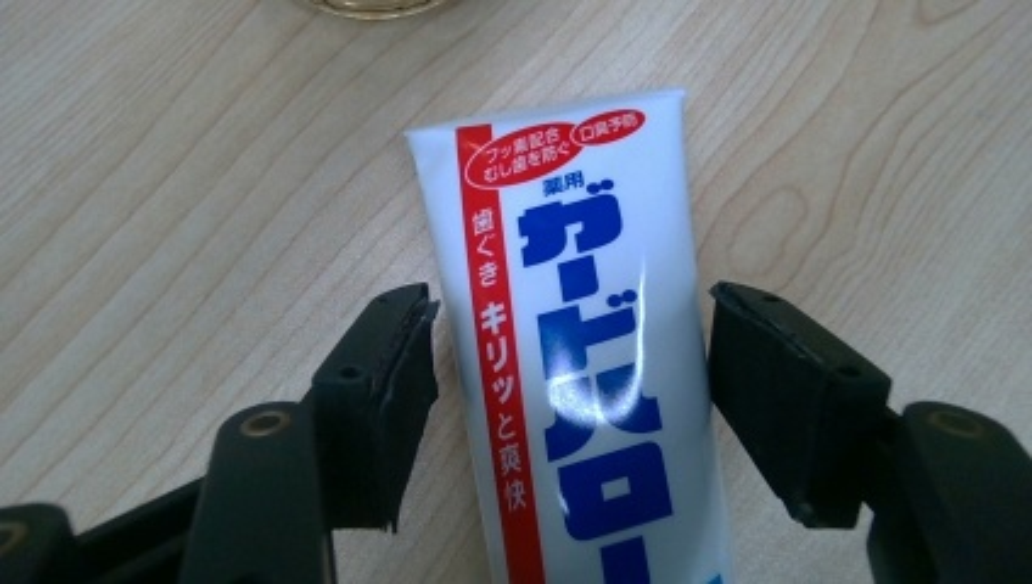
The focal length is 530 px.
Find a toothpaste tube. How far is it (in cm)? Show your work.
Location: (553, 183)
Edges: (457, 360), (699, 335)
Span in pixels = √((699 − 457)² + (360 − 335)²) = 243 px
Actual span ≈ 4.5 cm
Distance = focal length × actual span ÷ span in pixels = 530 × 4.5 ÷ 243 = 9.8 cm
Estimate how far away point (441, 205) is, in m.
0.108
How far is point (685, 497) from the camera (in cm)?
8.5
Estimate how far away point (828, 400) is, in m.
0.067
